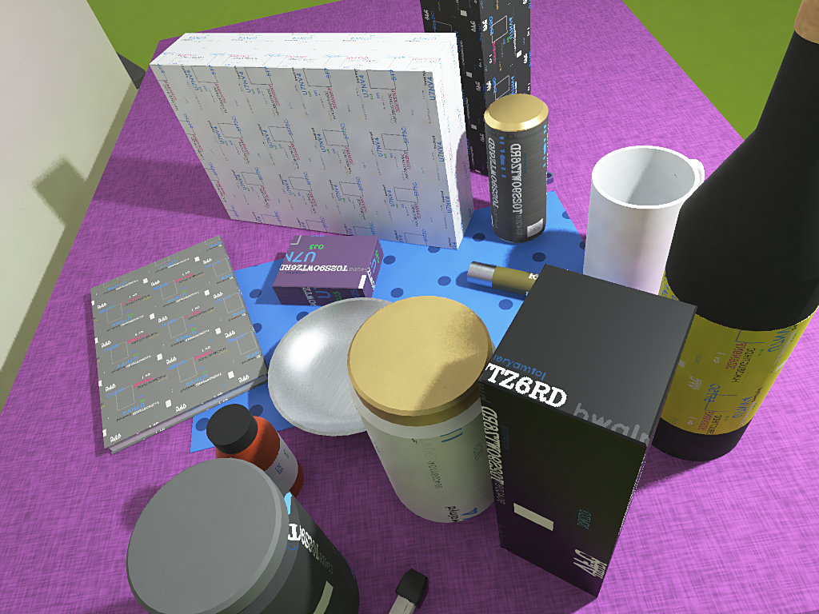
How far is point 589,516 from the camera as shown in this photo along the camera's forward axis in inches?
10.53

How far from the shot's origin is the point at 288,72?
475 mm

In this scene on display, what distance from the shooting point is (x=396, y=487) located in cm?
38.3

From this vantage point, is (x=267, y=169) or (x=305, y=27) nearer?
(x=267, y=169)

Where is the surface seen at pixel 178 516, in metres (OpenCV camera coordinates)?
(-0.110, 0.100, 0.272)

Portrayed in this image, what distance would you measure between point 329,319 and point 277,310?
7.1 centimetres

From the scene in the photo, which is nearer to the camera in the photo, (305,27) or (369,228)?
(369,228)

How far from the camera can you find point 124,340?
55.0 cm

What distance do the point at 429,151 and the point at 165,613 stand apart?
379 millimetres

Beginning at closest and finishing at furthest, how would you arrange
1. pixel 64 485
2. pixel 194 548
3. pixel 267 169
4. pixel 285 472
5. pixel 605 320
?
1. pixel 605 320
2. pixel 194 548
3. pixel 285 472
4. pixel 64 485
5. pixel 267 169

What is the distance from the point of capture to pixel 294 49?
0.49 meters

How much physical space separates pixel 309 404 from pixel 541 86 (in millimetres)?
519

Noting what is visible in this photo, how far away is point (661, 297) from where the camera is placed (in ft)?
0.78

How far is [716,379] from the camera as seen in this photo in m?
0.32

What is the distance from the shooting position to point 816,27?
202mm

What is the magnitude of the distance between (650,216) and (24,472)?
549 millimetres

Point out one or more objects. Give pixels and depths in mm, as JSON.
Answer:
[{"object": "jar", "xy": [234, 548], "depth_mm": 257}, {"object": "box", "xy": [577, 416], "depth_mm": 209}]

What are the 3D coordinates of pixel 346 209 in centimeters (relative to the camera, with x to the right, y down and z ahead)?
(-6.4, -9.9, 58.1)
